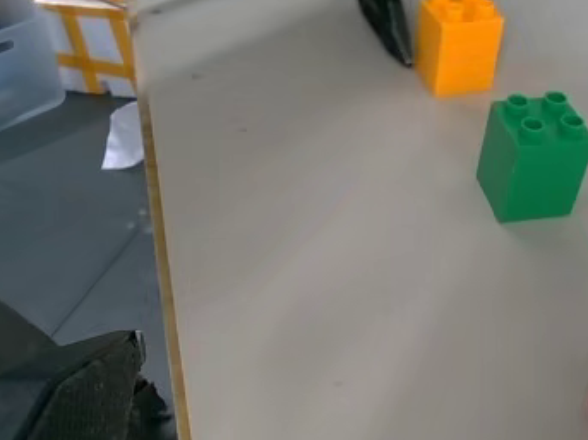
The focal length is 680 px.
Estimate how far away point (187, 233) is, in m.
0.26
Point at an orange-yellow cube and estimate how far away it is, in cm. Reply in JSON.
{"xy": [462, 26], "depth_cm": 30.6}
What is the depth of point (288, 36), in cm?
36.2
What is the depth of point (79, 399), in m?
0.08
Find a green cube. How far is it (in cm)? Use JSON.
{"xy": [537, 146], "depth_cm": 24.5}
